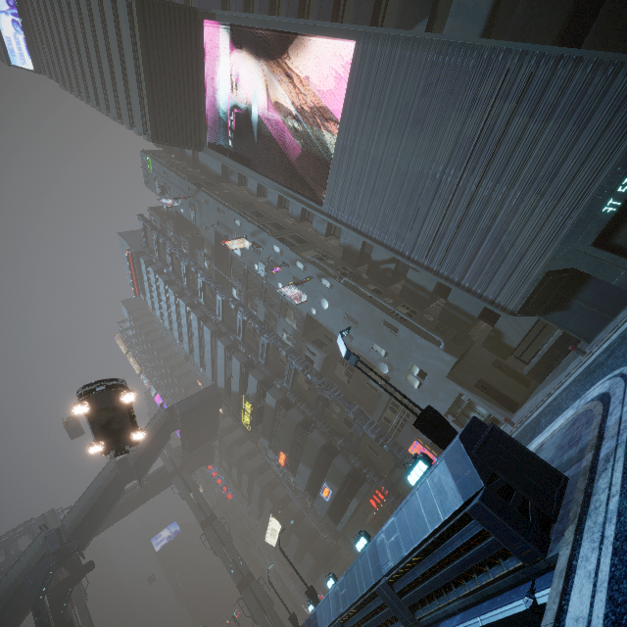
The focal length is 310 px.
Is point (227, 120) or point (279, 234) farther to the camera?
point (227, 120)

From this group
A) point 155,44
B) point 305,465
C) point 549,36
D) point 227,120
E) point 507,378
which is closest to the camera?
point 549,36

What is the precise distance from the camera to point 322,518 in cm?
3488

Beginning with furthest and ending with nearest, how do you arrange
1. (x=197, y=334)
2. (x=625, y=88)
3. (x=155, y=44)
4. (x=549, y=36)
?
(x=197, y=334) → (x=155, y=44) → (x=549, y=36) → (x=625, y=88)

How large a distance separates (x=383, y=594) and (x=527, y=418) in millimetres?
9828

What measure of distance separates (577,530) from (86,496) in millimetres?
39108

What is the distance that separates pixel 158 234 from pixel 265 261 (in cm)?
1979

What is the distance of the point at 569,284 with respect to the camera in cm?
1305

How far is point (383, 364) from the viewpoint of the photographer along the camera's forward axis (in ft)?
74.7

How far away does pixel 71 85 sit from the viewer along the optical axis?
38.1 metres

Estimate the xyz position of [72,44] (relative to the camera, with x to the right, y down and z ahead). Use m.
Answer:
(-25.27, -28.25, 32.94)

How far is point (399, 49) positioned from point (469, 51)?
10.6ft

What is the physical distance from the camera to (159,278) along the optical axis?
42750 millimetres

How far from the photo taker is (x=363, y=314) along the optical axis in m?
22.6

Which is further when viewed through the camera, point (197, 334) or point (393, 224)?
point (197, 334)

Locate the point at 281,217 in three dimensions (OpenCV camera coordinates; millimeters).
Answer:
(-3590, -10879, 35344)

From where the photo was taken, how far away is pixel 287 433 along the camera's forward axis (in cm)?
3077

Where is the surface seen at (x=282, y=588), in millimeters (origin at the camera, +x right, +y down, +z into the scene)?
(-6712, 59771, 68188)

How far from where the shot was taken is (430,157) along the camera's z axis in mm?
14484

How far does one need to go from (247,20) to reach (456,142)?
52.4 feet

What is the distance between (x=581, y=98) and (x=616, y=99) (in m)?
0.94

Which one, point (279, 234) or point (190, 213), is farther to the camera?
point (190, 213)

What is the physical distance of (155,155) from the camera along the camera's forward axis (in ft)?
132
